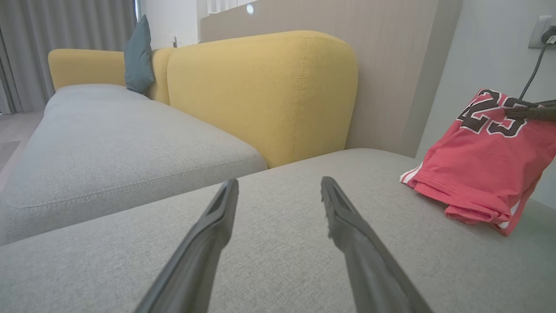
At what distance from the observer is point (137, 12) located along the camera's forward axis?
2702mm

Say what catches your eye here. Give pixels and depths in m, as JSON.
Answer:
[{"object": "yellow backrest", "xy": [260, 95], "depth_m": 0.655}]

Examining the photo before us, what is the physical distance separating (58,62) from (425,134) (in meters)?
2.912

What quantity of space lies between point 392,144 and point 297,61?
0.415 metres

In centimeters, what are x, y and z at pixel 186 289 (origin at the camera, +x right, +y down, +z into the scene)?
(-2.4, 3.2, 5.4)

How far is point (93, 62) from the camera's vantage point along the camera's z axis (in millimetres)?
1956

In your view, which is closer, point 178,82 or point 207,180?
point 207,180

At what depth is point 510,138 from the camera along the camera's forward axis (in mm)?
276

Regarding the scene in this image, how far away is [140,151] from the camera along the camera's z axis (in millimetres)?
482

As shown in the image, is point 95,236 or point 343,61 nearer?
point 95,236

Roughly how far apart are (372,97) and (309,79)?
28.4 centimetres

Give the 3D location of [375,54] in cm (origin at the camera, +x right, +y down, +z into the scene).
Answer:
(31.8, -36.4, 68.3)

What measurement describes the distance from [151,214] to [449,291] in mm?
328

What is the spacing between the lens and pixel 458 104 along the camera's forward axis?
0.722m

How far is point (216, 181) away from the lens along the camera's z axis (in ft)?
1.677

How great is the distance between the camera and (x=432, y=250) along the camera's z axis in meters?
0.228

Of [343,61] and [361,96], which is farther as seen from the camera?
[361,96]

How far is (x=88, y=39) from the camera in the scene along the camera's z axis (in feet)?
8.200
